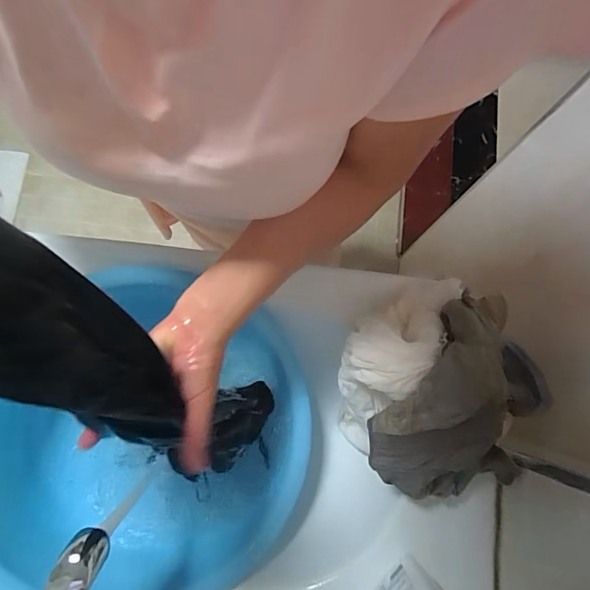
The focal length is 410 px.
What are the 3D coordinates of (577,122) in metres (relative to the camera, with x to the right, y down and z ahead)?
(0.343, -0.209, 0.504)

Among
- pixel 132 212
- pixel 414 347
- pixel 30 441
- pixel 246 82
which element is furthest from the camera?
pixel 132 212

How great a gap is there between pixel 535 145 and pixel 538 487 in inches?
18.32

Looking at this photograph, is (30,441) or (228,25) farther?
(30,441)

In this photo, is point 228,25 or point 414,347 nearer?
point 228,25

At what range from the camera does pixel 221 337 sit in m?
0.355

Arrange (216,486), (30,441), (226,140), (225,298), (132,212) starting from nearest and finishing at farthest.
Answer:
1. (226,140)
2. (225,298)
3. (30,441)
4. (216,486)
5. (132,212)

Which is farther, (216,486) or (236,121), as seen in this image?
(216,486)

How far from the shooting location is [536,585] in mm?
388

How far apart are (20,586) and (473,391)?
1.540ft

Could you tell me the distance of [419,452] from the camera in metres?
0.402

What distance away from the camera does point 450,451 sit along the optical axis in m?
0.400

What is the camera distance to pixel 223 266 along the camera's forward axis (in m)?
0.359

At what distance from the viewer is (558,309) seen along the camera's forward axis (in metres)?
0.508

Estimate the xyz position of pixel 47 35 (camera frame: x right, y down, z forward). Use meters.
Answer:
(-0.125, -0.131, 0.209)

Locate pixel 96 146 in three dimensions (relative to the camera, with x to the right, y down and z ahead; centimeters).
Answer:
(-12.7, -9.4, 26.4)

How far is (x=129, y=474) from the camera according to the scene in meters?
0.510

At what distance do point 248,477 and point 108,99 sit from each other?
433mm

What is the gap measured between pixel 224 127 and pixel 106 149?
0.281 ft

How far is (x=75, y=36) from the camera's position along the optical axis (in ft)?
0.682

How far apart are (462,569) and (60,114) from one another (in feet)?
1.778

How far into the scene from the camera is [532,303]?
0.563 m

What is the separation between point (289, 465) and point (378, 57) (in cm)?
43.7
